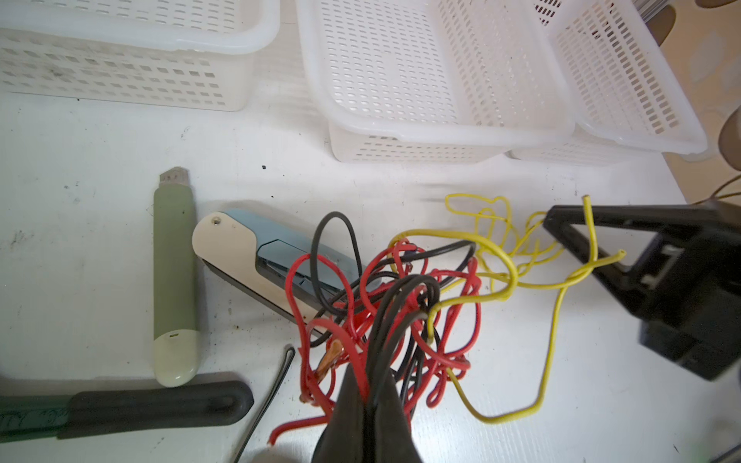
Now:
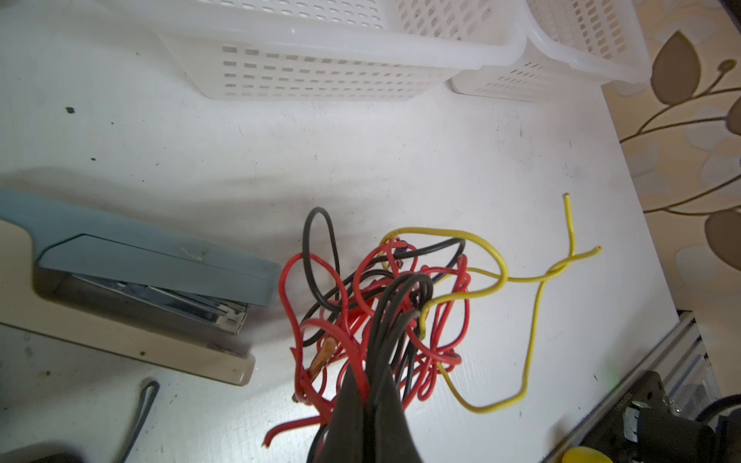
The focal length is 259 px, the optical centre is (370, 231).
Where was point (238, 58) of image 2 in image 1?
[374, 141]
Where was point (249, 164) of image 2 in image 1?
[359, 205]
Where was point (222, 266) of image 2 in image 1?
[347, 270]
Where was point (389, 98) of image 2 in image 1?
[459, 163]
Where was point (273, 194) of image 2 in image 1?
[373, 227]
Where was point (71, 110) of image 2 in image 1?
[264, 167]
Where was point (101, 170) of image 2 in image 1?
[275, 203]
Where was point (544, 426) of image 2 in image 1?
out of view
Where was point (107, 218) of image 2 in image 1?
[288, 231]
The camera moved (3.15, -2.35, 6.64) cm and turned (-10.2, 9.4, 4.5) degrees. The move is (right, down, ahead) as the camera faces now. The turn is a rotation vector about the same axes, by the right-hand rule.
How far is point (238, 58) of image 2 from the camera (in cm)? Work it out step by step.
In image 1: (374, 141)
Lens distortion: small, but non-square pixels can throw off triangulation
Depth by eye ~ 13.9 cm
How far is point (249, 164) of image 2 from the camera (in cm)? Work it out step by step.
In image 1: (359, 205)
Lens distortion: small
With the camera's turn undone = (359, 205) rotated by (10.2, -9.4, -4.5) degrees = (310, 159)
Parallax in x = 310 - 249 = 61 px
Pixels from centre = 310 - 370 = -60 px
Depth = (focal length * move right - pixels from centre * move ahead) / parallax = (259 * 3.15 - (-60) * 6.64) / 61 = (815.85 - (-398.4)) / 61 = 1214.25 / 61 = 19.9 cm
